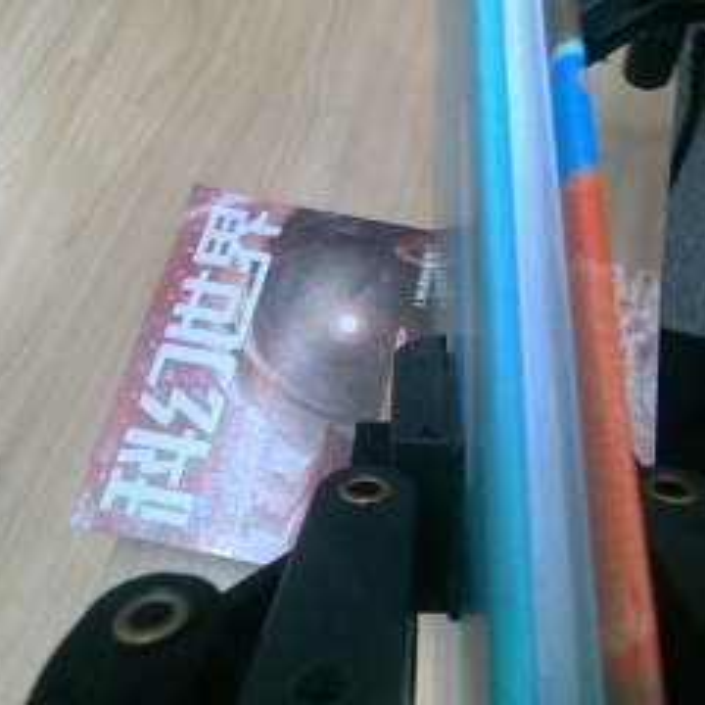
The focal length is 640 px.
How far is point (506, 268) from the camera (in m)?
0.070
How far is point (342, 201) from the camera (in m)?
0.404
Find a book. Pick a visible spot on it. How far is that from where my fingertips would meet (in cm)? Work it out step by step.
Where the fingertips would meet: at (471, 388), depth ≈ 11.2 cm
Book: at (292, 301), depth ≈ 32.7 cm
Forward = object depth - fingertip depth = 32.7 - 11.2 = 21.5 cm
Right of the fingertips ≈ -7.1 cm
Down from the fingertips ≈ -3.2 cm
Straight-line distance = √(forward² + right² + down²) = √(21.5² + (-7.1)² + (-3.2)²) = 22.9 cm
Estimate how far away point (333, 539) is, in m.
0.066
